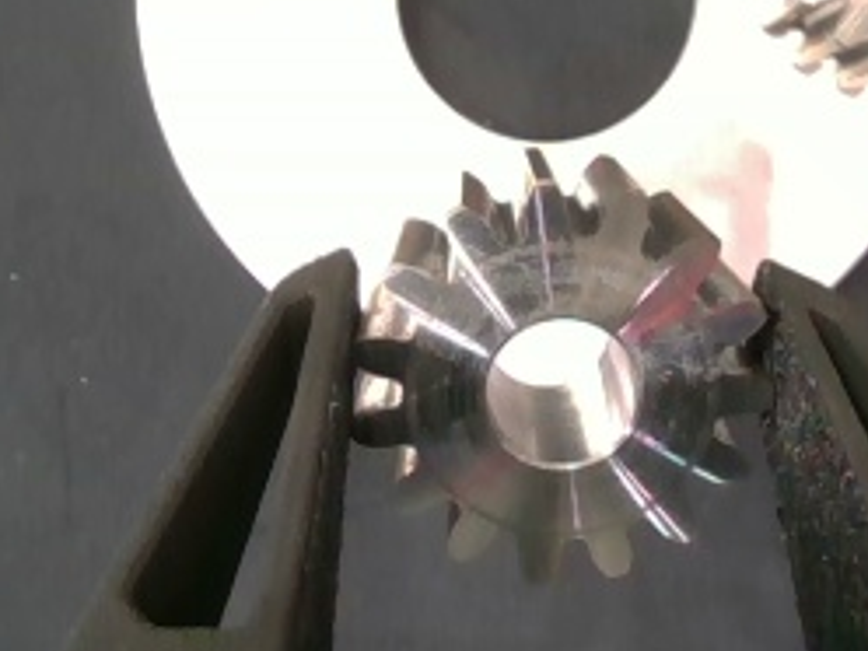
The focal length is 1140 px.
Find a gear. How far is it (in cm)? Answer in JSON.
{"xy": [558, 386], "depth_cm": 11.2}
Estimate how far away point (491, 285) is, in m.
0.11
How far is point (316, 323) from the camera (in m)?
0.11
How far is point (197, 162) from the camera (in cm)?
19.2
